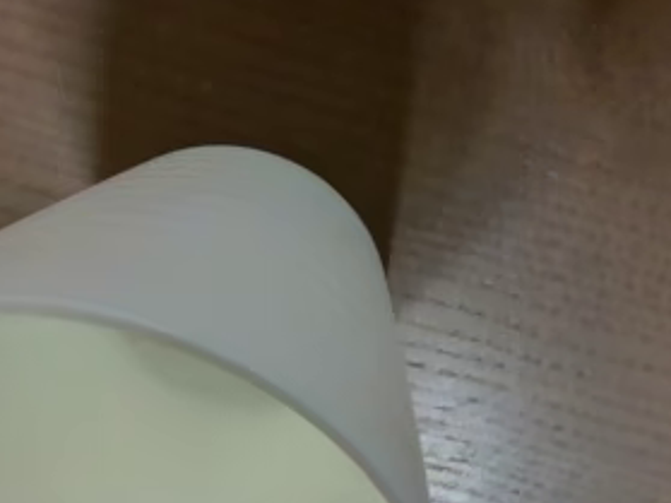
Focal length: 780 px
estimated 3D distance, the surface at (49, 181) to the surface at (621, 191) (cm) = 10.4
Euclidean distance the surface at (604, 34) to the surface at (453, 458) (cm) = 8.8
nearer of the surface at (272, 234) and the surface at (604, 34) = surface at (272, 234)
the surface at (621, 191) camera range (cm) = 13.7
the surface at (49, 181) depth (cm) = 14.8
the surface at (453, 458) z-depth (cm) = 16.3
